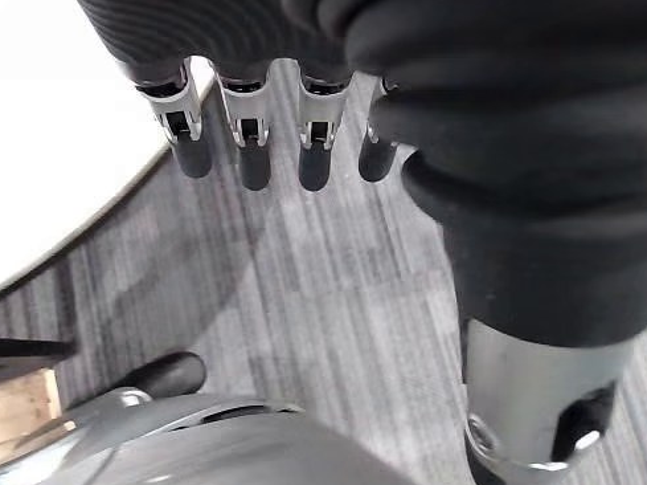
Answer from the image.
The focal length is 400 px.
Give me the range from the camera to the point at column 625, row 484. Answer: about 70.5 cm
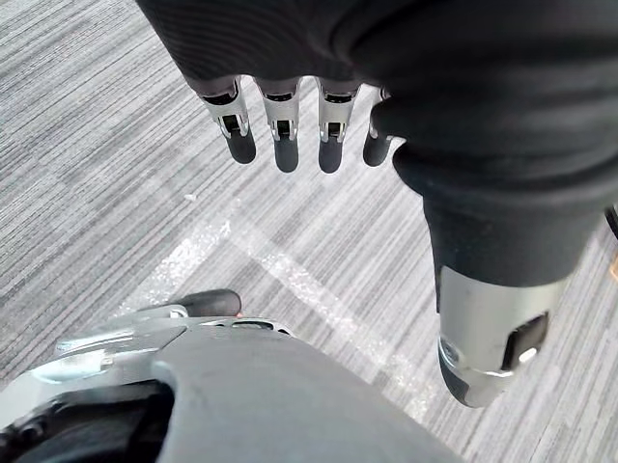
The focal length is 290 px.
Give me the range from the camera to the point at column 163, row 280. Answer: about 51.4 cm
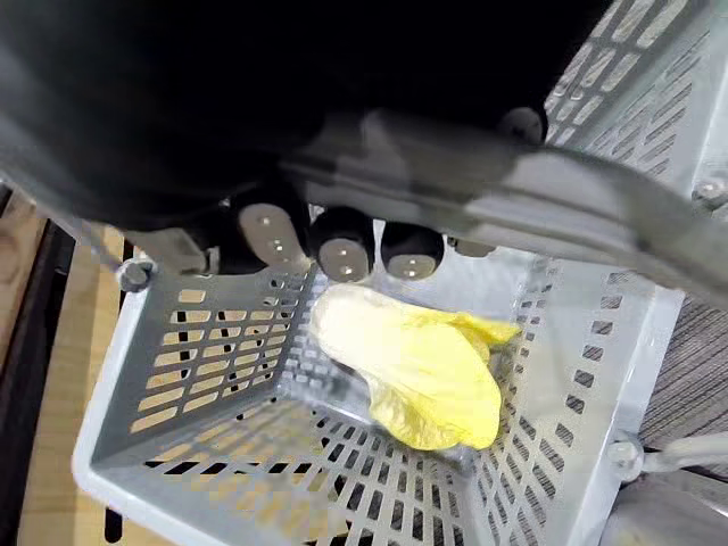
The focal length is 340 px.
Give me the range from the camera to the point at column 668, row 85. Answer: about 16.3 cm
